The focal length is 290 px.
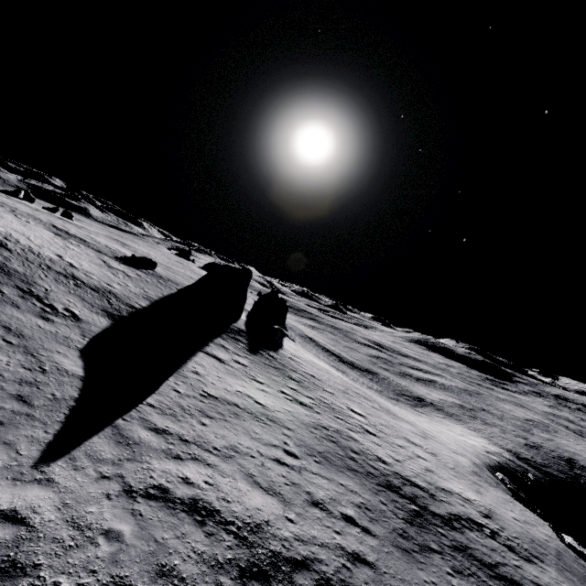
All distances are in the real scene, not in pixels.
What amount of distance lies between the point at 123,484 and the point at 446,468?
20385 mm

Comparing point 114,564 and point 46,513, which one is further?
point 46,513

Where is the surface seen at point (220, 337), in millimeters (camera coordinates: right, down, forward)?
(-6351, 3874, 25562)

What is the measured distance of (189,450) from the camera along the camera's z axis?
1052 cm

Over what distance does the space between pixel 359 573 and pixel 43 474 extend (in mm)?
9075

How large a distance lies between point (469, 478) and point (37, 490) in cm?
2391

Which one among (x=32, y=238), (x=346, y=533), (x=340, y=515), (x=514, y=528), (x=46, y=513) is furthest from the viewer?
(x=32, y=238)

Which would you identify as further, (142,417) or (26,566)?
(142,417)

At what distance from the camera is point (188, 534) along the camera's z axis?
7.43 m

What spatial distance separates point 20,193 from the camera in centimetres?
5147

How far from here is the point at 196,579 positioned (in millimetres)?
6512

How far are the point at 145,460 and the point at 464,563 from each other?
1238 cm

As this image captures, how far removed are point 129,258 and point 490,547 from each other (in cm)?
4312

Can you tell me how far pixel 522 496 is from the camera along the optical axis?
23.3 metres

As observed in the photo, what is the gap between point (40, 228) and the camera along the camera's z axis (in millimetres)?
29141

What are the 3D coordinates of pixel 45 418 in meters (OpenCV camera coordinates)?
(-7.50, 3.81, 8.87)

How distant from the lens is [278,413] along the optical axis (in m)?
16.2

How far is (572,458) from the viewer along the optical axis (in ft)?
222

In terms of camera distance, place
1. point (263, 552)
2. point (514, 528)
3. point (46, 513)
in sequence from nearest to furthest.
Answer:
point (46, 513)
point (263, 552)
point (514, 528)

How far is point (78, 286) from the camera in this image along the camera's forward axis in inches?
779

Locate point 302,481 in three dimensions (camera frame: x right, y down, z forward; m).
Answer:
(0.38, 7.40, 11.52)

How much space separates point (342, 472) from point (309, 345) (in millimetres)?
53959
